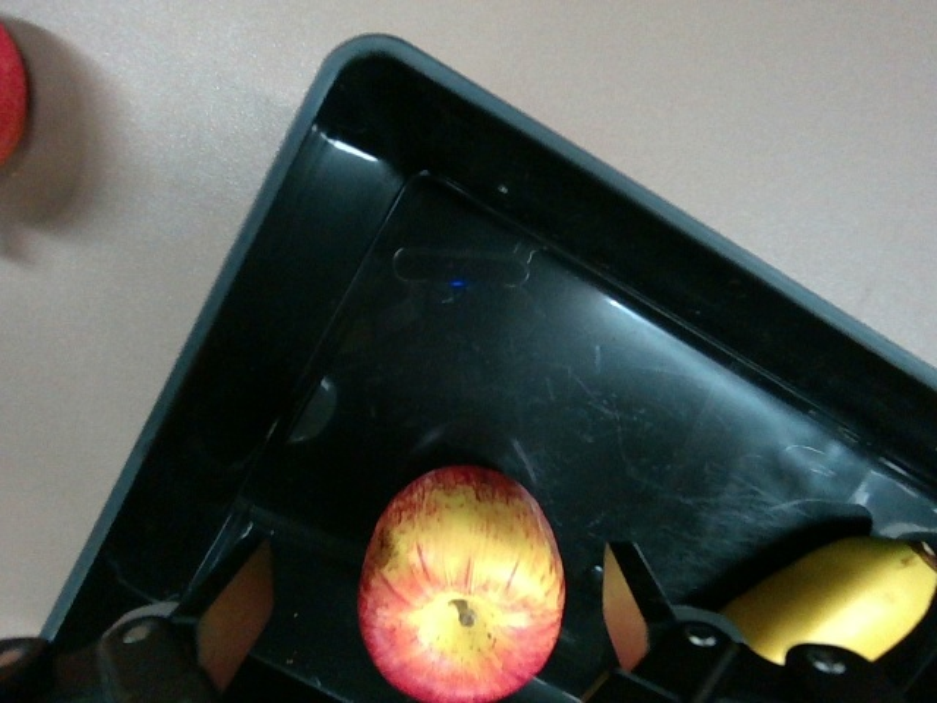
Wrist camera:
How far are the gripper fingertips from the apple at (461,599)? approx. 10 mm
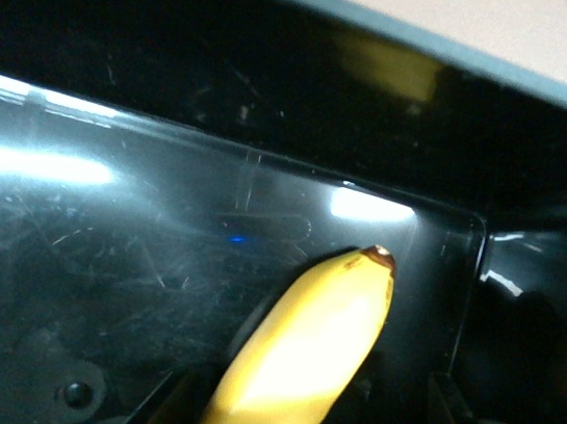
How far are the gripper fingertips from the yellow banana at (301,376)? approx. 41 mm
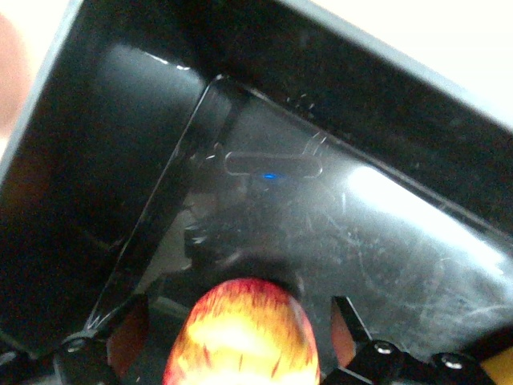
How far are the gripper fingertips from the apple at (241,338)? approx. 52 mm
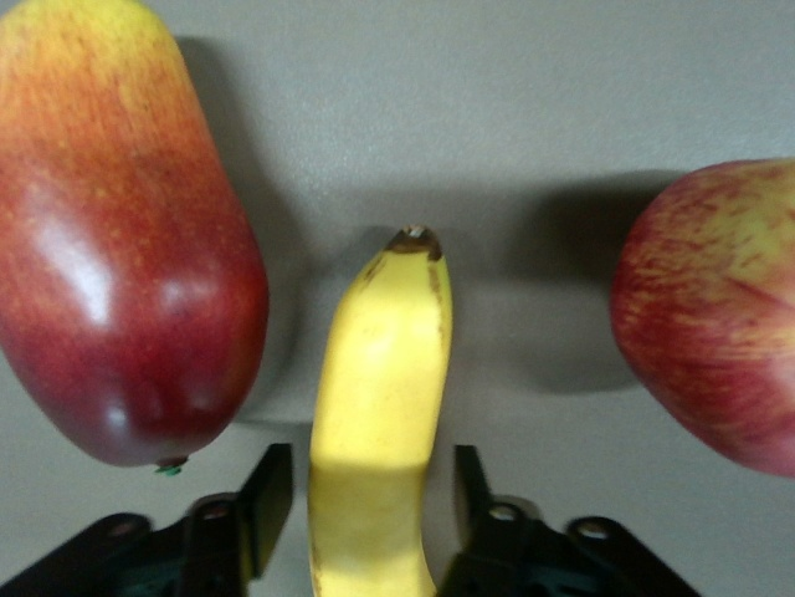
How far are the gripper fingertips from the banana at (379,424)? approx. 49 mm
